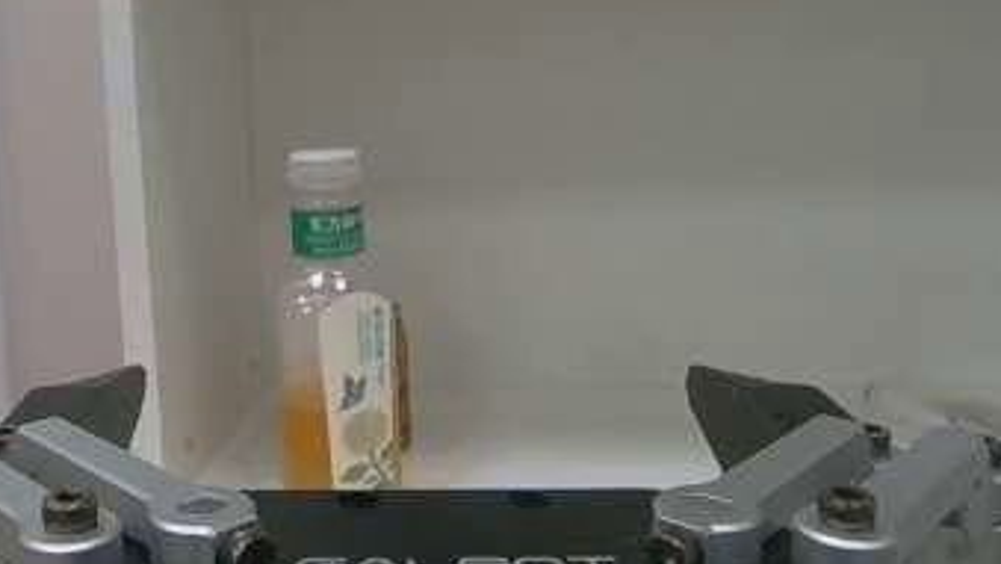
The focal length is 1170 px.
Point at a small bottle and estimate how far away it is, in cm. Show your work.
Pixel: (338, 326)
Endpoints: (282, 319), (394, 317)
Apparent span = √((394 − 282)² + (319 − 317)²) = 112 px
Real span ≈ 6.2 cm
Depth = focal length × real span / apparent span = 1170 × 6.2 / 112 = 64.8 cm
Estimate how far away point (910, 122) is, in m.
0.800
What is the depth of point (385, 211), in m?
0.863
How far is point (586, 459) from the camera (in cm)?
72.2
